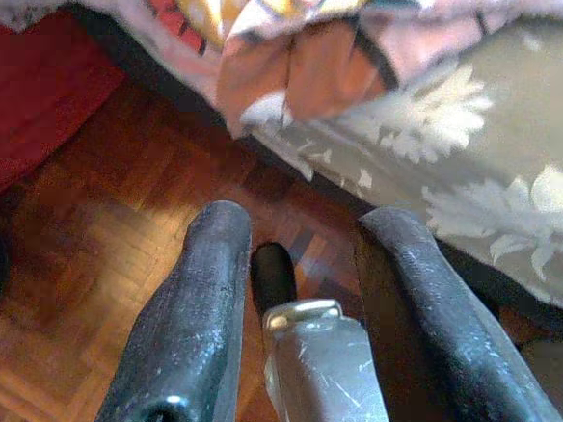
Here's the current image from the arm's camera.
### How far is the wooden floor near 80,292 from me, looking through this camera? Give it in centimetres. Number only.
64.8

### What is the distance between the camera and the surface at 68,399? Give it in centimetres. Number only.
63.1

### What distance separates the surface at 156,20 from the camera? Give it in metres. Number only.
0.268

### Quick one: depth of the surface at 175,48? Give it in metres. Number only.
0.284

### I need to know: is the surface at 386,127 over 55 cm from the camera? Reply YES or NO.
NO

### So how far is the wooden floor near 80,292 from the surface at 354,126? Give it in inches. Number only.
22.5

